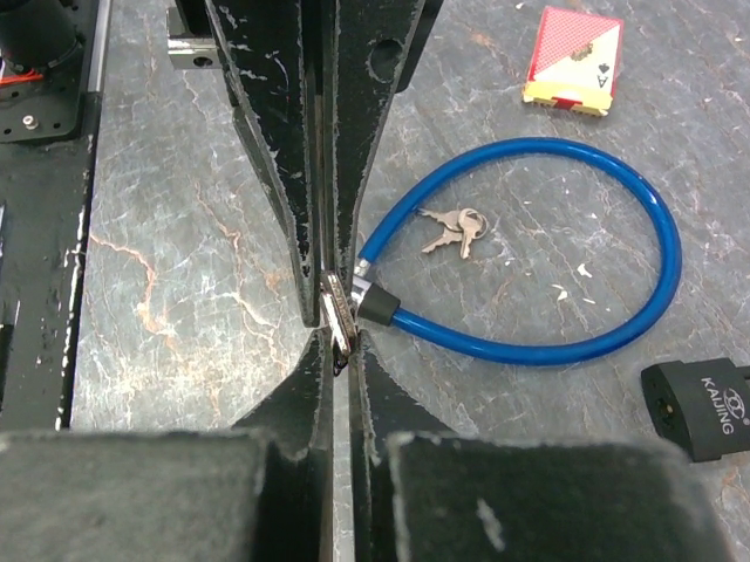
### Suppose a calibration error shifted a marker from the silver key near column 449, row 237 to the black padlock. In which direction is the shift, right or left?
right

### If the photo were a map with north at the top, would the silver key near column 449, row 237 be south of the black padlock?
no

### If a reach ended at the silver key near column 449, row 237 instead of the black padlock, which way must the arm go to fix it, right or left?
right

